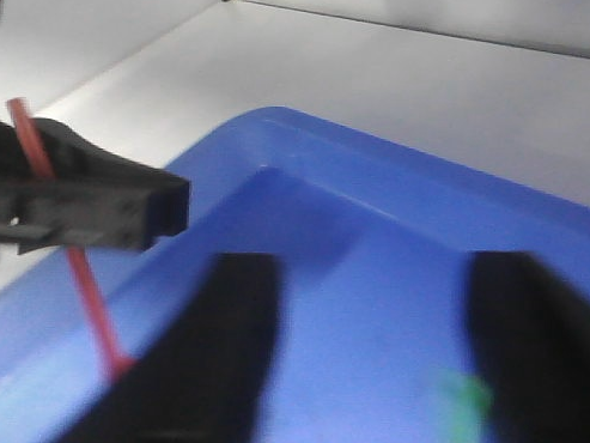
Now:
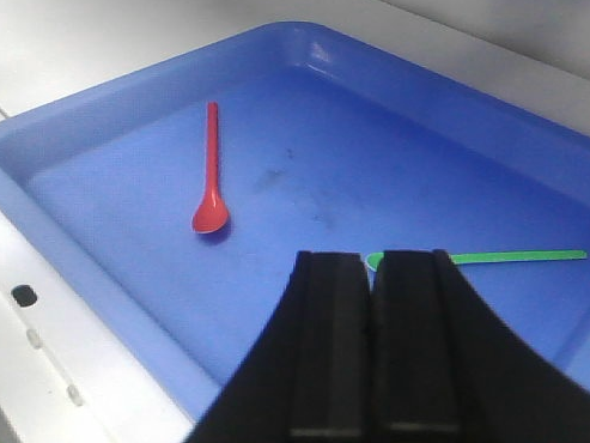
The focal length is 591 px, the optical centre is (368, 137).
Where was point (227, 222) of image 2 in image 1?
out of view
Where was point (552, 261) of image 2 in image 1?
out of view
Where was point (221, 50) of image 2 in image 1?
hidden
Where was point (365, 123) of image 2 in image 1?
[354, 256]
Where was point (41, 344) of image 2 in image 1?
out of view
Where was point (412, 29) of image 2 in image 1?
[430, 61]
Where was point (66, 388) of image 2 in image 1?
out of view
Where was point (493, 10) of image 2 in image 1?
[529, 7]
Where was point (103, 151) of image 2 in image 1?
[19, 387]
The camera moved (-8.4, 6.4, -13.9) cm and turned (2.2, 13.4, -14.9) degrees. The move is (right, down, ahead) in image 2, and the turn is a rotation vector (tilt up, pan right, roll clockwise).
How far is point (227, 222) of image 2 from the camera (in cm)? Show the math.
Match in image 1: out of view, so can't triangulate
Depth by eye ≈ 31.9 cm
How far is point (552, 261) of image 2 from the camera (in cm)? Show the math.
Match in image 1: out of view, so can't triangulate
Depth by eye ≈ 30.6 cm
